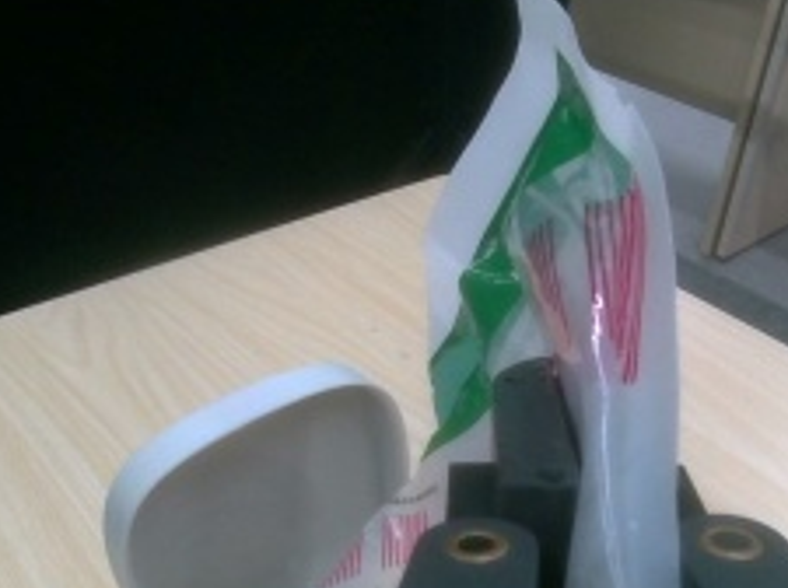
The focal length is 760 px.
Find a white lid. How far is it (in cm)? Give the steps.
Pixel: (243, 502)
Edges: (121, 583), (396, 410)
Apparent size = √((396 - 121)² + (583 - 410)²) = 325 px
Real size ≈ 7.3 cm
Depth = focal length · real size / apparent size = 760 · 7.3 / 325 = 17.1 cm
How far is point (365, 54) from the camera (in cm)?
92.9
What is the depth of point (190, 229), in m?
0.85
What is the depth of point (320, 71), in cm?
88.9
